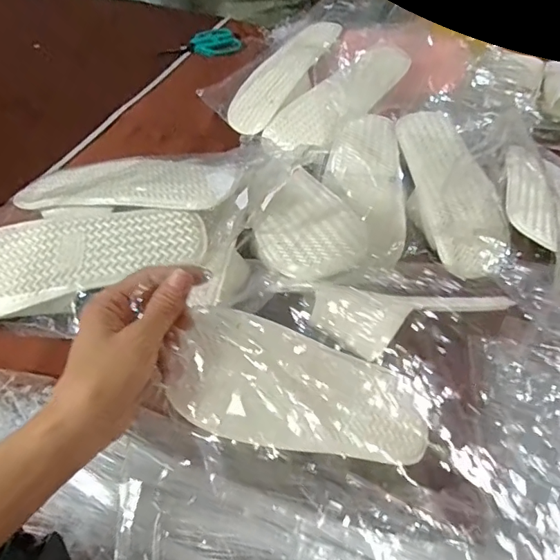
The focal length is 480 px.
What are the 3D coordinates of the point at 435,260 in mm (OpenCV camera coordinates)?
(172, -21, 535)

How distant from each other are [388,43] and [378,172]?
0.840ft

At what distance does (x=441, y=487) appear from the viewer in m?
0.375

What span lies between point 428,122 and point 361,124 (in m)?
0.084

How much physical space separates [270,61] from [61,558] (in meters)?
0.684

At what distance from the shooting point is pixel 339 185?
55.9cm

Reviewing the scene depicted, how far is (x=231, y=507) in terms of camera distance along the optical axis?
1.165 feet

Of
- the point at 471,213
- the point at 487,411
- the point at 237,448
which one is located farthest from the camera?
the point at 471,213

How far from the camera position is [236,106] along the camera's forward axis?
0.733 meters

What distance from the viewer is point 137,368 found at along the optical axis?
0.966 feet

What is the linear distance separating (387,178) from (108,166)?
0.336 metres

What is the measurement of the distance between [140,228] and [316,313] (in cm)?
20.7

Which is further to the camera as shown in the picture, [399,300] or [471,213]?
[471,213]

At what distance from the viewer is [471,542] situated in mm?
352

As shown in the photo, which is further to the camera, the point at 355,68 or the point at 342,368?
the point at 355,68

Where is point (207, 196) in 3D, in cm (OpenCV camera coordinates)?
(-7.4, -8.5, 48.8)

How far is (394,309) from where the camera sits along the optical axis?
1.415 ft

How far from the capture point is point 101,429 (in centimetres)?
28.9

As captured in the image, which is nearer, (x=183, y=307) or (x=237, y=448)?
(x=183, y=307)

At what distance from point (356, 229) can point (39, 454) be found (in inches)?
12.90

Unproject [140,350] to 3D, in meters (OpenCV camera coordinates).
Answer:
(-0.085, 0.043, 0.296)

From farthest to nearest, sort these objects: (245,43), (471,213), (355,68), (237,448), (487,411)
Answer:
(245,43)
(355,68)
(471,213)
(487,411)
(237,448)

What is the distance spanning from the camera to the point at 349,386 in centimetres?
38.9
